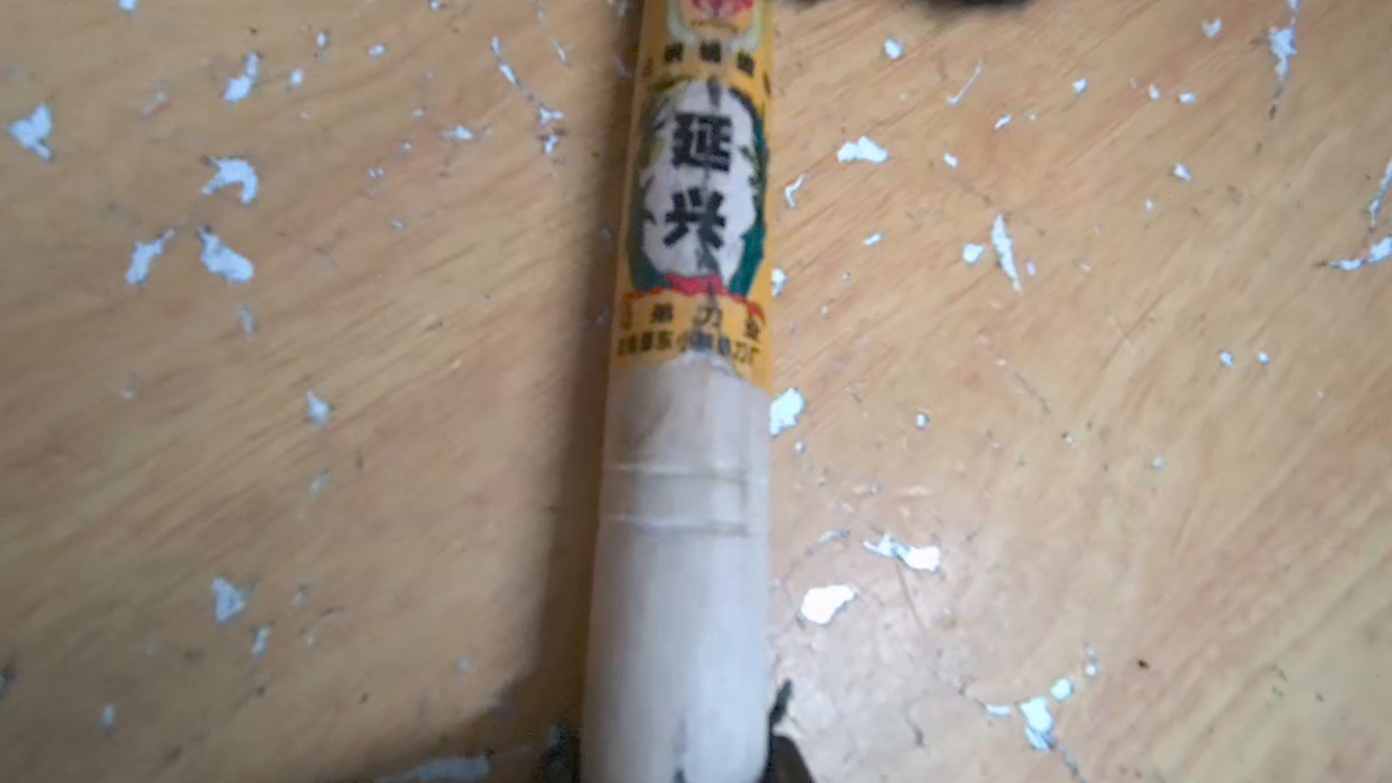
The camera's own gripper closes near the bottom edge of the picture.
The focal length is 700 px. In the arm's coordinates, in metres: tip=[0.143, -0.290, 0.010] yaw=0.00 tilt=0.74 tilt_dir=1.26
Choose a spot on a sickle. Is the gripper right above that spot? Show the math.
Sickle: at (688, 563)
Going straight down, the gripper lands at: (657, 770)
Error right in the picture ≈ 0.001 m
Error up in the picture ≈ 0.025 m
Picture right, in the arm's axes = (cos(yaw), sin(yaw)) = (cos(0.00), sin(0.00)) = (1.000, 0.000)
Picture up, in the arm's axes = (-sin(yaw), cos(yaw)) = (0.000, 1.000)
Move = error right · picture right + error up · picture up = 0.001 · (1.000, 0.000) + 0.025 · (0.000, 1.000) = (0.001, 0.025) m
Goal = tip + move = (0.143, -0.290) + (0.001, 0.025) = (0.144, -0.265) m
Length of the move = √(0.001² + 0.025²) = 0.025 m
Lined up (within 0.02 m)? 0.025 ≥ 0.02, so no
